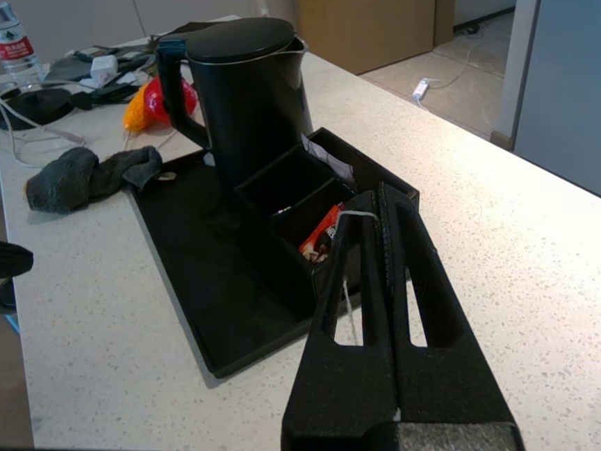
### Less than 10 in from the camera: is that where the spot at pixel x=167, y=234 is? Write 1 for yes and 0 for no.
0

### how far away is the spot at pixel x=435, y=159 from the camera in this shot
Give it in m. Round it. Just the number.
0.58

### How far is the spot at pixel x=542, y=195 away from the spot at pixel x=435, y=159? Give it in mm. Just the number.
142

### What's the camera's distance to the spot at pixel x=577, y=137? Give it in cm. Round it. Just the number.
141

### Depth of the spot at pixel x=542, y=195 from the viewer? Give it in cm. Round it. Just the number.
49

